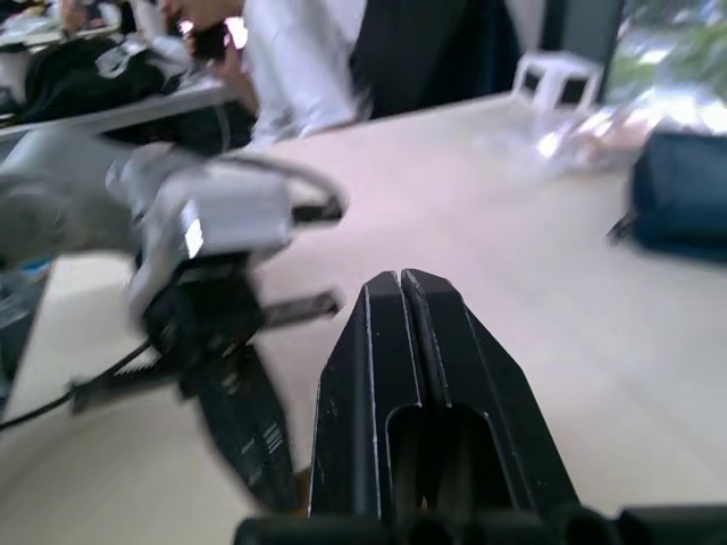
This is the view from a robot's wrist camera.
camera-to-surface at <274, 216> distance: 182 millimetres.
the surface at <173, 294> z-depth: 186 millimetres.
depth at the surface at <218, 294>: 188 millimetres.
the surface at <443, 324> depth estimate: 71 millimetres.
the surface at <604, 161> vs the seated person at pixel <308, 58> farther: The seated person at pixel <308, 58>.
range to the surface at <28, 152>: 230 millimetres.
